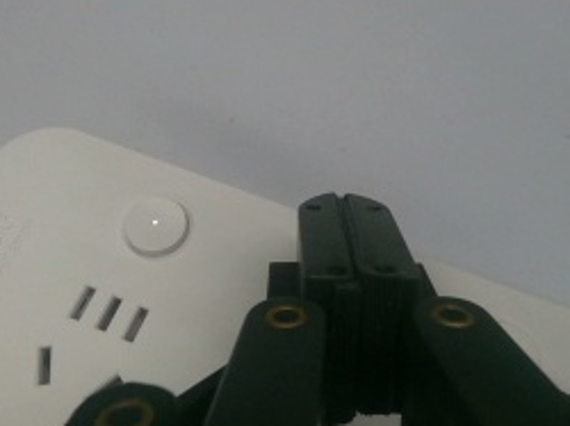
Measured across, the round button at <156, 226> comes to 1.4 cm.
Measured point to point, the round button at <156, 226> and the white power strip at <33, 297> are 3.0 cm apart.
